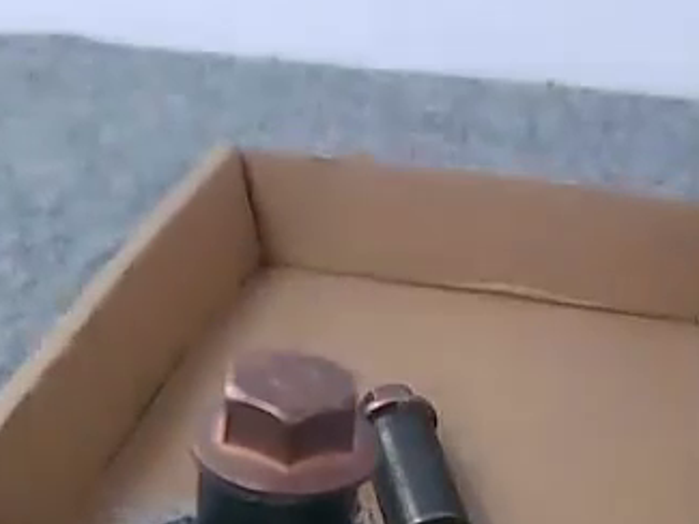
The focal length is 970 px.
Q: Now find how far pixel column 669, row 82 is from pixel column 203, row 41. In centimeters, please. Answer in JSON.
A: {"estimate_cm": 21.8}
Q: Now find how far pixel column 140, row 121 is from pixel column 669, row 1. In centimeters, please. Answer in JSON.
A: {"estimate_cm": 22.4}
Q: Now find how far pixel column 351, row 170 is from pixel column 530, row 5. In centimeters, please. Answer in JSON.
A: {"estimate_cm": 16.4}
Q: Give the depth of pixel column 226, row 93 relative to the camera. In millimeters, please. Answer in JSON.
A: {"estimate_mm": 438}
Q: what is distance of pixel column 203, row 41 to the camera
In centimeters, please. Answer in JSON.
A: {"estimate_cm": 48.3}
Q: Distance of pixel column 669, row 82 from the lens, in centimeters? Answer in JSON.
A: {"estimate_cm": 42.6}
